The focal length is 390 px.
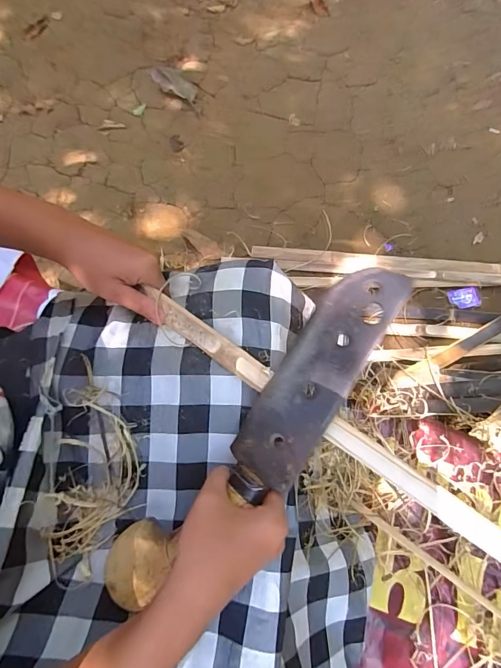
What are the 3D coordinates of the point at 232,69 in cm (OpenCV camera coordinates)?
(-4.7, -86.2, 132.0)

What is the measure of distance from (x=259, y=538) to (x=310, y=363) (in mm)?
146

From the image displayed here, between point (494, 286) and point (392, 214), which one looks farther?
point (392, 214)

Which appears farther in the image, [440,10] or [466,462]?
[440,10]

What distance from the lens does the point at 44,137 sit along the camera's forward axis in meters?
1.281

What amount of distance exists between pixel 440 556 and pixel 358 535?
11.9 centimetres

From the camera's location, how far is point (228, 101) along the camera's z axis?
1286 mm

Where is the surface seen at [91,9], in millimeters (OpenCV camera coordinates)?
(-527, -1104, 1437)

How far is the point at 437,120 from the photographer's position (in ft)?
3.920

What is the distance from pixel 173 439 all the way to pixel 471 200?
1.152 metres

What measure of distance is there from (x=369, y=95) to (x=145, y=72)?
2.397 feet

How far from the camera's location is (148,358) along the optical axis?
1.315 ft

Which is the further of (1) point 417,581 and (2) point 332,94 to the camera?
(2) point 332,94

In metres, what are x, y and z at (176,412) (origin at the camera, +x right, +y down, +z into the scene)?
(-0.069, 0.079, 0.391)

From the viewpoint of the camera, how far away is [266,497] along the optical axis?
0.322m

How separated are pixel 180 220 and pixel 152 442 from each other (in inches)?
35.32

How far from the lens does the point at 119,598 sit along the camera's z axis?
1.149 feet

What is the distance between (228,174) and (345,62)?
1.832ft

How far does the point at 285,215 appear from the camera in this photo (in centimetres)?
115.1

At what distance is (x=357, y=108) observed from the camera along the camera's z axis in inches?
48.44

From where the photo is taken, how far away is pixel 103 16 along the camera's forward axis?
1.422 meters

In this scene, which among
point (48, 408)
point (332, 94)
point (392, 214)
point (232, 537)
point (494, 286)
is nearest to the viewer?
point (232, 537)

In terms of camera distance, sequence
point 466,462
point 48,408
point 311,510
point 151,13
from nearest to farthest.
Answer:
point 48,408 < point 311,510 < point 466,462 < point 151,13
